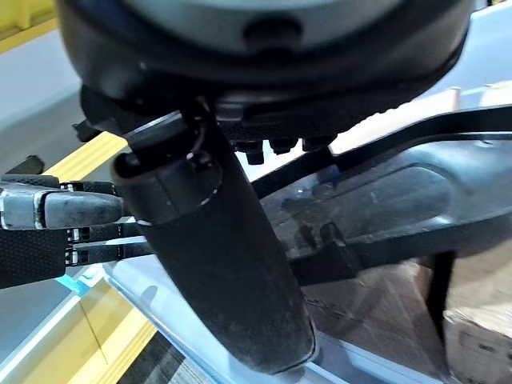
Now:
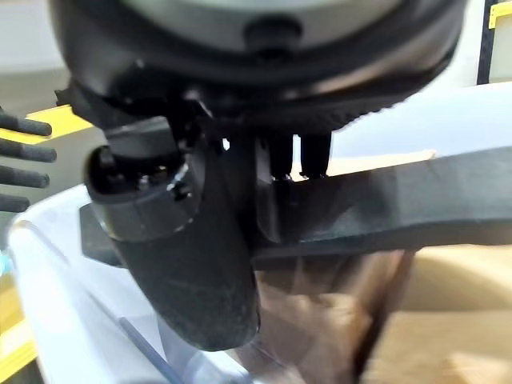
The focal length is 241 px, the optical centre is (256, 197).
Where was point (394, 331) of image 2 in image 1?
[460, 271]
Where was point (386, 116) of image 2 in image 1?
hidden
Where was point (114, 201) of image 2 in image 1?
on the gripper
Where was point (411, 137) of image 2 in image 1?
hidden
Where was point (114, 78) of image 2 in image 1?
on the gripper
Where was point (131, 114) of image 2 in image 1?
on the gripper
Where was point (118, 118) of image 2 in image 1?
on the gripper
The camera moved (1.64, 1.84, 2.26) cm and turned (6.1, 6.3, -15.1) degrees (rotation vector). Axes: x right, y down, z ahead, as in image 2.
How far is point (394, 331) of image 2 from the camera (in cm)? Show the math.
Match in image 1: (460, 271)
Lens distortion: small
Corrected for the turn = (460, 271) rotated by (-6.1, -6.3, 15.1) degrees = (399, 339)
Shift in y = 339 - 331 = 8 px, too small to triangulate
Depth by eye: about 13.1 cm
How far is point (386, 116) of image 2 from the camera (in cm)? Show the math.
Match in image 1: hidden, so can't triangulate
Depth by eye: about 32.3 cm
